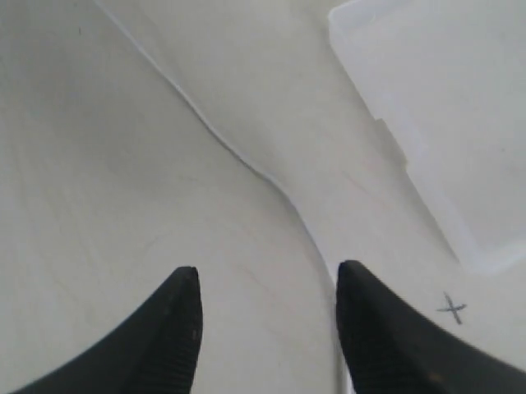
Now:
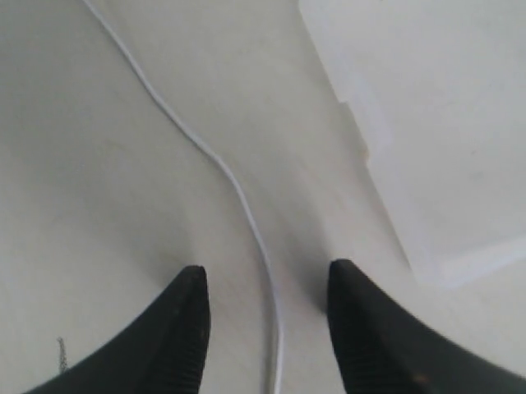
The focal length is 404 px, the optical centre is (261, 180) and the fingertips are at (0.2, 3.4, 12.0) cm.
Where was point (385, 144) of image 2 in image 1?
[420, 151]
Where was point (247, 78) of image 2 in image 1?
[291, 108]
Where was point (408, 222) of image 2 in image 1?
[450, 219]
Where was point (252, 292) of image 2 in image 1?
[316, 294]
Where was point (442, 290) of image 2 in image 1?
[490, 277]
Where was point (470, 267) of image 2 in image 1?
[513, 253]
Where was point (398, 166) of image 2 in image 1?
[435, 169]
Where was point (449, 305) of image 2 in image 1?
[498, 290]
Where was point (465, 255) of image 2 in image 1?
[507, 244]
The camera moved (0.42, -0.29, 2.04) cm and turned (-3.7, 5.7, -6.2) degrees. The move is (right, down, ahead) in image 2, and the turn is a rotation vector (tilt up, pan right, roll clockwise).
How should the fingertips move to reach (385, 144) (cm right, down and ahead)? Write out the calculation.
Match in image 1: (420, 151)
Lens distortion: small
With the camera's turn undone = (420, 151) rotated by (3.7, -5.7, 6.2) degrees = (379, 141)
Parallax in x = 379 - 385 = -6 px, too small to triangulate
Estimated depth ~ 13.4 cm
Right of the camera = (x - centre x) * depth / focal length = (385 - 261) * 13.4 / 404 = 4.1 cm
Down from the camera = (y - centre y) * depth / focal length = (144 - 180) * 13.4 / 404 = -1.2 cm
From the fingertips = (right, down, depth) - fingertips = (4.1, -1.2, 13.4) - (0.2, 3.4, 12.0) = (3.9, -4.6, 1.4) cm
Between the fingers? no
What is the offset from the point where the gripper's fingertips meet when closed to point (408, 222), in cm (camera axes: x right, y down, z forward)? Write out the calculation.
Match in image 1: (450, 219)
Lens distortion: small
With the camera's turn undone = (450, 219) rotated by (3.7, -5.7, 6.2) degrees = (399, 209)
Parallax in y = 209 - 222 = -13 px
Pixels from centre = 209 - 180 = 29 px
Depth = (focal length * move down - pixels from centre * move ahead) / parallax = (404 * (-0.29) - 29 * 2.04) / (-13) = (-117.16 - 59.16) / (-13) = -176.32 / (-13) = 13.6 cm
Right of the camera = (x - centre x) * depth / focal length = (408 - 261) * 13.6 / 404 = 4.9 cm
Down from the camera = (y - centre y) * depth / focal length = (222 - 180) * 13.6 / 404 = 1.4 cm
From the fingertips = (right, down, depth) - fingertips = (4.9, 1.4, 13.6) - (0.2, 3.4, 12.0) = (4.7, -2.0, 1.6) cm
Between the fingers? no
